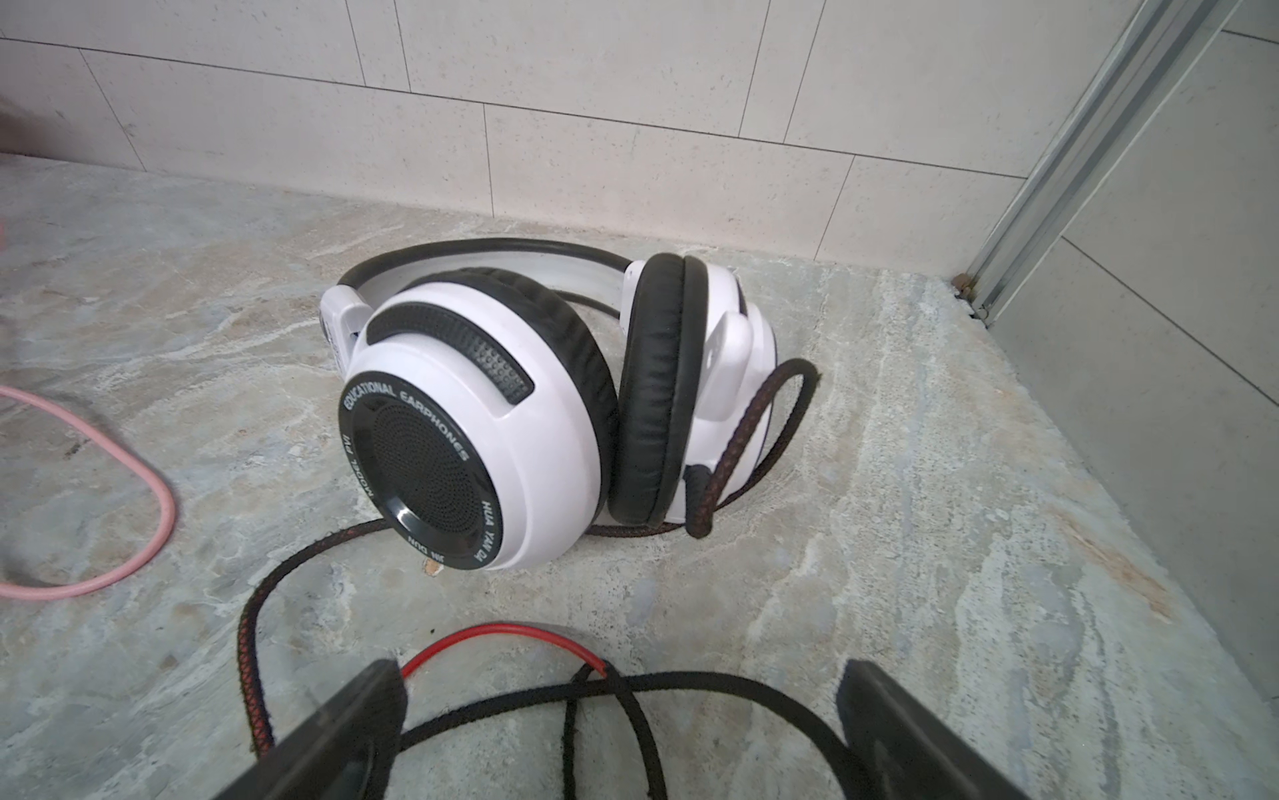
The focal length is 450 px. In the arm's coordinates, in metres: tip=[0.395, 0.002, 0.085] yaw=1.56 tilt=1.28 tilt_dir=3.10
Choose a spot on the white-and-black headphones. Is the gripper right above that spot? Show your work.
White-and-black headphones: pixel (518, 415)
Where the gripper would land: (592, 773)
Offset right in the picture ≈ -0.027 m
Offset up in the picture ≈ 0.058 m
Picture right, in the arm's axes = (cos(yaw), sin(yaw)) = (cos(1.56), sin(1.56)) = (0.011, 1.000)
Picture up, in the arm's axes = (-sin(yaw), cos(yaw)) = (-1.000, 0.011)
Move = offset right · picture right + offset up · picture up = -0.027 · (0.011, 1.000) + 0.058 · (-1.000, 0.011) = (-0.058, -0.026) m
New position = tip + move = (0.395, 0.002) + (-0.058, -0.026) = (0.337, -0.024) m
Length of the move = √((-0.058)² + (-0.026)²) = 0.064 m
Lined up (within 0.02 m)? 0.064 ≥ 0.02, so no
